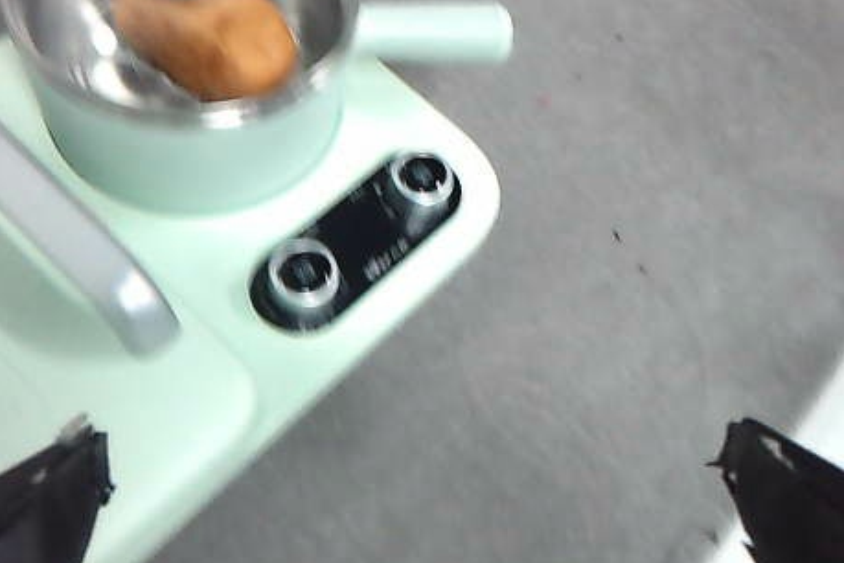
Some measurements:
The forward distance from the fingertips along the gripper's axis to the small steamer near (x=182, y=138) is 24.5 centimetres.
Measured against the claw, the small steamer near (x=182, y=138) lies left.
In the wrist camera frame, the gripper points at the orange-brown potato near (x=206, y=35) by going up.
Seen from the wrist camera, the orange-brown potato near (x=206, y=35) is offset from the fingertips by 9.5 centimetres to the left.
